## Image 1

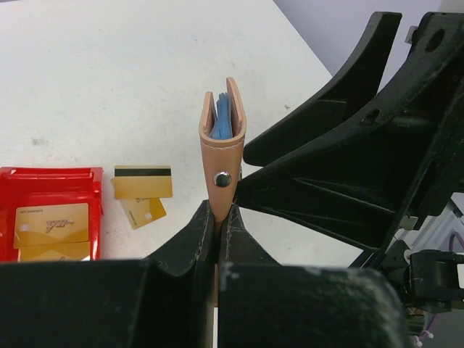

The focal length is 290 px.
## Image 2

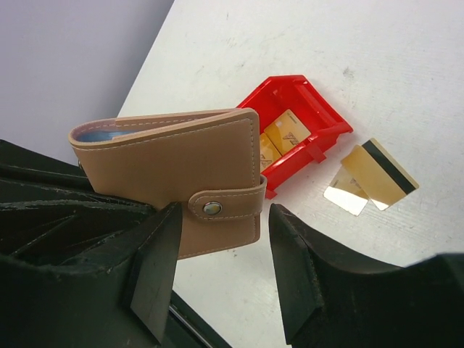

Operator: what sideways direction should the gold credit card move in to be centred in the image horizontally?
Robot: Left
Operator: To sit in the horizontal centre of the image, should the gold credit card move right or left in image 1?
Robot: Right
